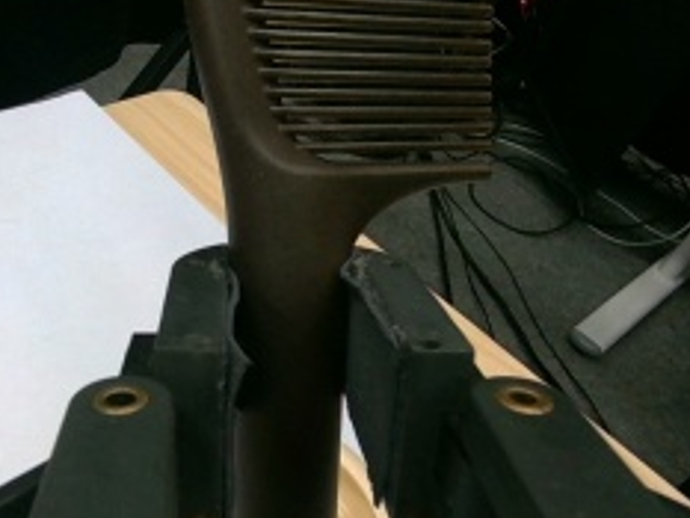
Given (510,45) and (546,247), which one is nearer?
(546,247)

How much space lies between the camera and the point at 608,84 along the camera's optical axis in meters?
1.543

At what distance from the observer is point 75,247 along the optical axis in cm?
36.4

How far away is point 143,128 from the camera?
48.4 centimetres

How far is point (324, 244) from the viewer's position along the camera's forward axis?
94mm

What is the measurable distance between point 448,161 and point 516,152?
1853 millimetres

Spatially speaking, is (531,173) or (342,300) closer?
(342,300)

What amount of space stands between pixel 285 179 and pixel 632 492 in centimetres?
5.5

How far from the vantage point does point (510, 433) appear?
0.221 ft

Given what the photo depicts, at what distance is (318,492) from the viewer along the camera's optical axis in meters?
0.103

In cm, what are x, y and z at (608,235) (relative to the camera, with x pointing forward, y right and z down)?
(170.8, 63.2, -5.8)

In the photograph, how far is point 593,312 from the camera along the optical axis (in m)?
1.493

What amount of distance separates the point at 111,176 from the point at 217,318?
372 mm

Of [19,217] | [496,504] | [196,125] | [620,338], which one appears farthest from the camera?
[620,338]

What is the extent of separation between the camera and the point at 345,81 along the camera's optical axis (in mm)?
94

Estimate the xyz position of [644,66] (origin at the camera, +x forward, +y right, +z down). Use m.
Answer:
(1.447, 0.604, -0.396)

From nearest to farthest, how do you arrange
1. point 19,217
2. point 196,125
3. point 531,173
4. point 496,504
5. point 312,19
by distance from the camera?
1. point 496,504
2. point 312,19
3. point 19,217
4. point 196,125
5. point 531,173

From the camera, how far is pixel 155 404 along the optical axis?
0.221 feet

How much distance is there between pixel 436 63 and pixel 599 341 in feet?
4.536

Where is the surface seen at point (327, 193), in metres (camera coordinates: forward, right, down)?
(0.093, -0.003, -0.009)

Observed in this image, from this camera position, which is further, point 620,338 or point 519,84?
point 519,84

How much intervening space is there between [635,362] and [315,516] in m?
1.445
